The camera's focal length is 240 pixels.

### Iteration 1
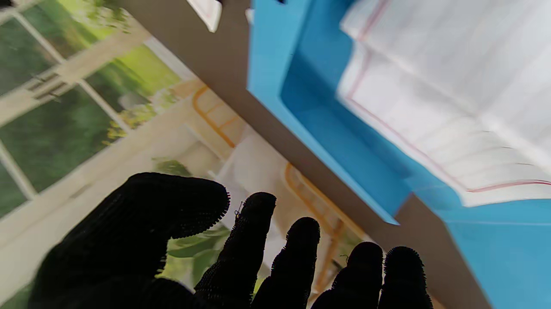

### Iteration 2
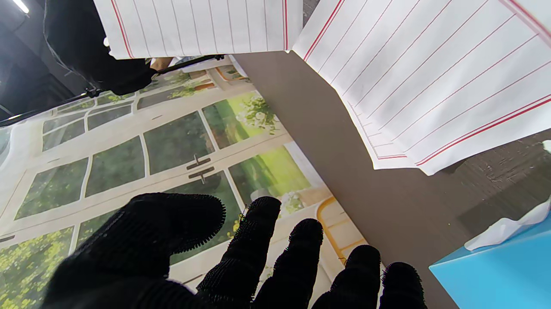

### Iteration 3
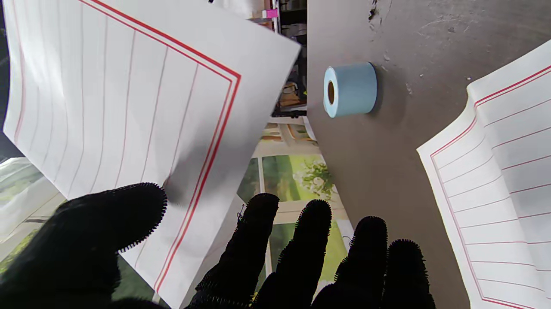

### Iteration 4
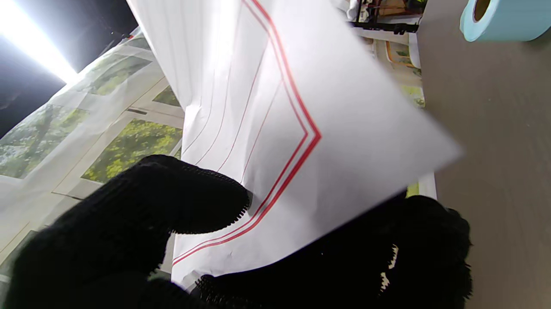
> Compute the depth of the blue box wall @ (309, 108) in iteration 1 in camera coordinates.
Around 27.4 cm.
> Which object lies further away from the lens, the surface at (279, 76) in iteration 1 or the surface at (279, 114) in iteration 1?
That would be the surface at (279, 114) in iteration 1.
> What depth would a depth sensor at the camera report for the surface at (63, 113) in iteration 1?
It's roughly 49.7 cm from the lens.
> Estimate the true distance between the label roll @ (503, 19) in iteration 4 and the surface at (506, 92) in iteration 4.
Straight line: 9.8 cm.
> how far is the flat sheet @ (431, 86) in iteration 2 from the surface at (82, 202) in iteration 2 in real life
They're about 77.2 cm apart.
